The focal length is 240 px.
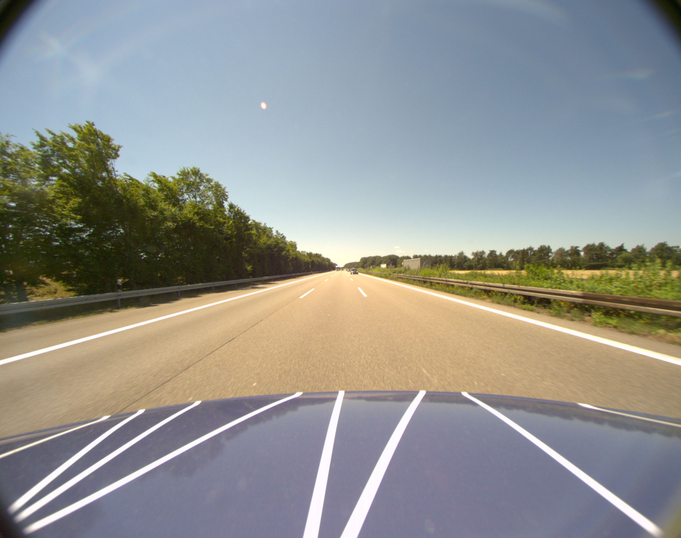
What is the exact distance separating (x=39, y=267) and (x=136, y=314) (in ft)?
14.5

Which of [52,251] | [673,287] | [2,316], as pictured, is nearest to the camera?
[673,287]

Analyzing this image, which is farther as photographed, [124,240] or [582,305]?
[124,240]

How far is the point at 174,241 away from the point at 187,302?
7.91 meters

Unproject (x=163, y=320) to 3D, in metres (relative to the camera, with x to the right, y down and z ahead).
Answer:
(-6.41, 1.76, 8.57)

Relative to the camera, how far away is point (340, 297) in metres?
13.4

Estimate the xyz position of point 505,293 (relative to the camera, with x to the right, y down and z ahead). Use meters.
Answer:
(6.41, 0.86, 9.36)

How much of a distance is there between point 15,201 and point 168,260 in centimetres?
854

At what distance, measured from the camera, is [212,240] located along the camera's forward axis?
74.0 ft

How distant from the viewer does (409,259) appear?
6328cm

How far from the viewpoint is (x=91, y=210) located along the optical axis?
11.9 metres

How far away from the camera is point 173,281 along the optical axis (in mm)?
17488

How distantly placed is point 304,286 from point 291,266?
117 feet

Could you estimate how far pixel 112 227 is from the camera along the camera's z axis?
12853 mm

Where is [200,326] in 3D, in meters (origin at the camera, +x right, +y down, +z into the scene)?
(-4.36, 1.68, 7.38)

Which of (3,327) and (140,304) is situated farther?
(140,304)

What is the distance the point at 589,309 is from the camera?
242 inches

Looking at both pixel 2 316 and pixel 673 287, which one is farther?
pixel 2 316

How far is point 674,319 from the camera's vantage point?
455 centimetres

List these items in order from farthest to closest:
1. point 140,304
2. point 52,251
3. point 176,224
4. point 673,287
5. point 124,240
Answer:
point 176,224
point 124,240
point 140,304
point 52,251
point 673,287

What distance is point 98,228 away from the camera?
1218 cm

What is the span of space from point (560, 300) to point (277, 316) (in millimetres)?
8963

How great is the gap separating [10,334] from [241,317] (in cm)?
632
